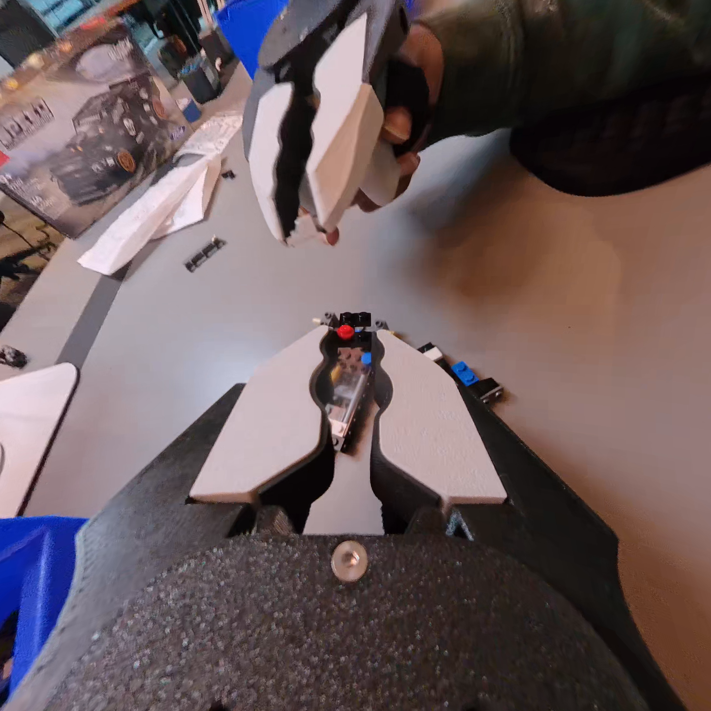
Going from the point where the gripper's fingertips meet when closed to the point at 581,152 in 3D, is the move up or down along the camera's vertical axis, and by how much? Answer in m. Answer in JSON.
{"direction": "up", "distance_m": 0.132}

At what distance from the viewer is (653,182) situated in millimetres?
198

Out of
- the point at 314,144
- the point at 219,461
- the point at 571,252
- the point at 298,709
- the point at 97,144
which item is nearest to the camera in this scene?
the point at 298,709

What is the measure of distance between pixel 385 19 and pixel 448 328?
0.15 metres

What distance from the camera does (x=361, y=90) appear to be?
115mm

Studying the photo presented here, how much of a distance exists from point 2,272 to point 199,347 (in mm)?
2847

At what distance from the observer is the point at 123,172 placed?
461mm

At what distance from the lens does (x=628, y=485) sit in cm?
13.4

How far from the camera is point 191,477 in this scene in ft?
0.21

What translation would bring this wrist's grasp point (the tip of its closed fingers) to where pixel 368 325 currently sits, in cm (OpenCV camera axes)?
(0.8, -0.5, 0.3)

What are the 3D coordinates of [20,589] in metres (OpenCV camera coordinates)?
(-0.203, 0.142, 0.181)

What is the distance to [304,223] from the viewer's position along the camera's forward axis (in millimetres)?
124

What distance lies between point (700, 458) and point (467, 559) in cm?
15.7

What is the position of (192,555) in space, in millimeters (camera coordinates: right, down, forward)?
(-29, 35, 52)

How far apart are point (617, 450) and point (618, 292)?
0.306 feet

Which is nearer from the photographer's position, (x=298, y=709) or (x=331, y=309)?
(x=298, y=709)

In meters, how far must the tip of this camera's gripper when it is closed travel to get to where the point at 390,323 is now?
0.08

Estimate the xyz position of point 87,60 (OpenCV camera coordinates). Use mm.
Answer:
(-339, -374, 378)

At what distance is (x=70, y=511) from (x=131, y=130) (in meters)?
0.52

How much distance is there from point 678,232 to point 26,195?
682mm

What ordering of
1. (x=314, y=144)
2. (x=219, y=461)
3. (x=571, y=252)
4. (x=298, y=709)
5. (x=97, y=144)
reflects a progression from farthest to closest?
(x=97, y=144) > (x=571, y=252) > (x=314, y=144) > (x=219, y=461) > (x=298, y=709)

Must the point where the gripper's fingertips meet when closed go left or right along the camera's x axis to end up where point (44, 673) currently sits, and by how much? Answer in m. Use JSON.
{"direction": "left", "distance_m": 0.041}

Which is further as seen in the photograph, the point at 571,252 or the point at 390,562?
the point at 571,252

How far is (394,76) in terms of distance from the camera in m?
0.13

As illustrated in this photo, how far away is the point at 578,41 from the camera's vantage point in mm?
189

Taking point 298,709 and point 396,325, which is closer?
point 298,709

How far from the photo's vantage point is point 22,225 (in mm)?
2575
